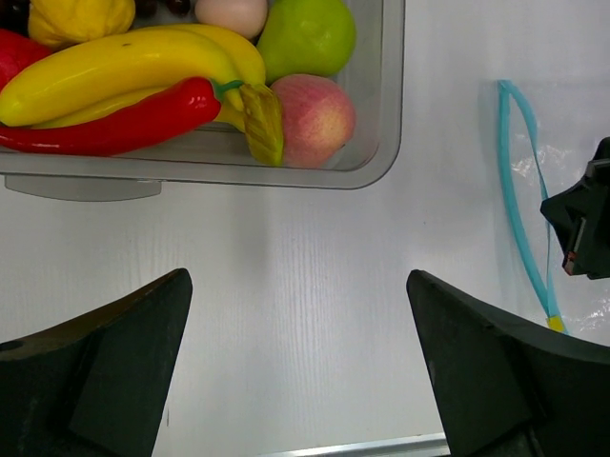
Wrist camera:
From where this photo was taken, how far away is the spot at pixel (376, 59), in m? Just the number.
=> 0.283
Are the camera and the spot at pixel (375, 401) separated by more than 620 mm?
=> No
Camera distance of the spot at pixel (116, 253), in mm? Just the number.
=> 314
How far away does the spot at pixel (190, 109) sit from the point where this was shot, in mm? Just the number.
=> 245
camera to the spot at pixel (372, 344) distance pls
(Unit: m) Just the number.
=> 0.358
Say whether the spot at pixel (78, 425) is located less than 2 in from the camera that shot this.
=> No
